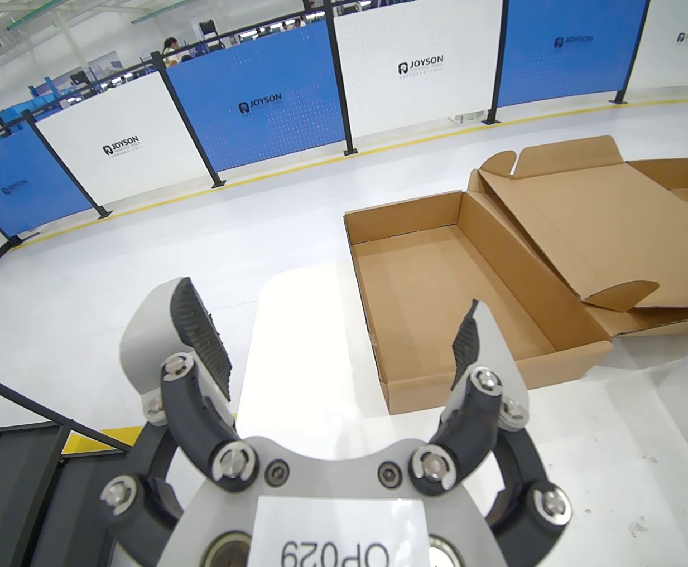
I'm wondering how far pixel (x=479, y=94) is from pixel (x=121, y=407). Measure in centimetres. About 362.8cm.
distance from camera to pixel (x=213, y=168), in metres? Somewhere near 2.718m.
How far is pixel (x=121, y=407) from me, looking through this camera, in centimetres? Roughly 108.7cm.
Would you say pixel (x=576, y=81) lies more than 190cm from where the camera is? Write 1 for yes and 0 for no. 1
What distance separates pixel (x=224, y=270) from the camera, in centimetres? About 168.7cm from the camera.
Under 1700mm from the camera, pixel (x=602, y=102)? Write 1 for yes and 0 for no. 0
